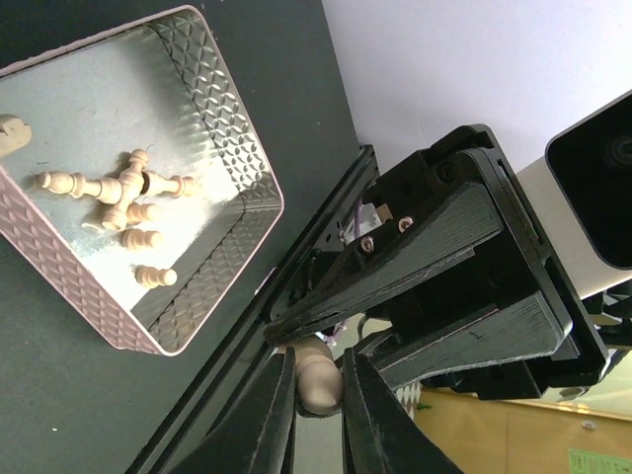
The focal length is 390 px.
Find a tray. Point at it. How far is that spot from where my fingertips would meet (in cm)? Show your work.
Where the fingertips would meet: pixel (319, 373), depth ~ 9.6 cm
Tray: pixel (148, 86), depth ~ 27.8 cm
Forward = object depth - fingertip depth = 27.8 - 9.6 = 18.2 cm
Right of the fingertips ~ -12.3 cm
Down from the fingertips ~ -14.5 cm
Straight-line distance = sqrt(forward**2 + right**2 + down**2) = sqrt(18.2**2 + (-12.3)**2 + (-14.5)**2) = 26.3 cm
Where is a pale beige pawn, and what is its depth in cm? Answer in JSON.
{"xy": [150, 276], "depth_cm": 26.2}
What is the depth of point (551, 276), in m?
0.13
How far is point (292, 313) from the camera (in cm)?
10.5
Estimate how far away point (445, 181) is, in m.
0.14
